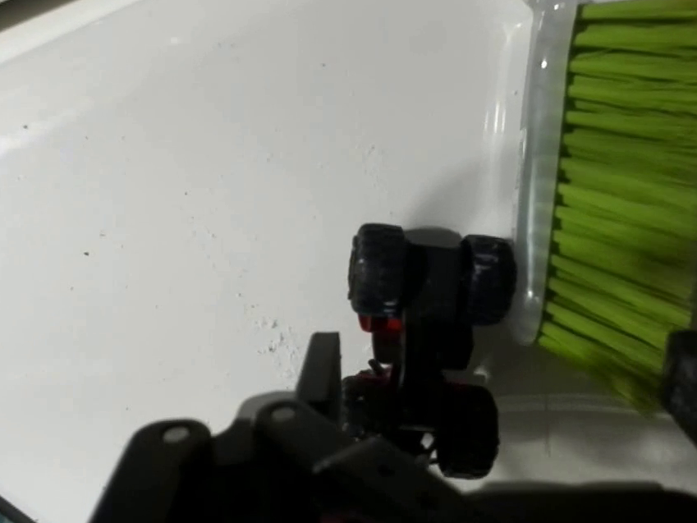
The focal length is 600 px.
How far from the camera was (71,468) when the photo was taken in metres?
0.24

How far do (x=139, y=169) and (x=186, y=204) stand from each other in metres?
0.02

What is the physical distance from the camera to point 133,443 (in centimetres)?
10.8

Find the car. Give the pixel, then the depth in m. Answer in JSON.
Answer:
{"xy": [428, 347], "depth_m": 0.194}

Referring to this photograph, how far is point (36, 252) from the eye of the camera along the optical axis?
227mm

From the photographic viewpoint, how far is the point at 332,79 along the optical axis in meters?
0.22

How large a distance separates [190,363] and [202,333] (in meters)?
0.01

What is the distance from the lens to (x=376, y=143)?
0.23m

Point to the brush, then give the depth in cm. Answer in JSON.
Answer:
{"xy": [635, 167], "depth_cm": 19.2}

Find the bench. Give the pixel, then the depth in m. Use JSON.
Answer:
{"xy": [109, 265], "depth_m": 0.229}

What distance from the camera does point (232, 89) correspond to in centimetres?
22.1

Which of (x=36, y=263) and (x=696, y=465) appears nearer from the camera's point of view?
(x=36, y=263)

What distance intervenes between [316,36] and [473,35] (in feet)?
0.19

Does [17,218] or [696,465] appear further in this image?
[696,465]

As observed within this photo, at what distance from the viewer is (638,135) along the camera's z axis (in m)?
0.19

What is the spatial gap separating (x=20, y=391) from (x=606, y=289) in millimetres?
217

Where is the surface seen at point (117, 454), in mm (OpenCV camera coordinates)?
(-90, 76, 241)

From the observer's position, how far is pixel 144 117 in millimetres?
221

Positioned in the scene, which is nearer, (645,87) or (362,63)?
(645,87)

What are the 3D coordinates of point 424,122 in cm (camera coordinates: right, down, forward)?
(2.9, -5.2, 22.6)
